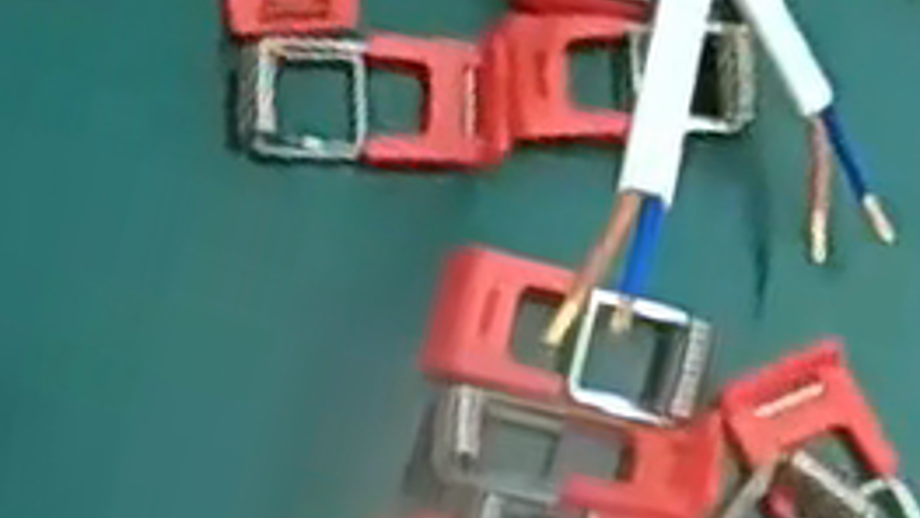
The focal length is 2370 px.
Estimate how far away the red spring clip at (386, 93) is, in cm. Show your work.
Edge pixels: (232, 96), (490, 103)
True size ≈ 3.5 cm
Apparent size = √((490 - 232)² + (103 - 96)²) = 258 px
Distance = focal length × true size / apparent size = 2370 × 3.5 / 258 = 32.2 cm
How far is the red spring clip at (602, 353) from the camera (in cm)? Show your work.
Edge pixels: (429, 308), (705, 375)
True size ≈ 3.8 cm
Apparent size = √((705 - 429)² + (375 - 308)²) = 284 px
Distance = focal length × true size / apparent size = 2370 × 3.8 / 284 = 31.7 cm
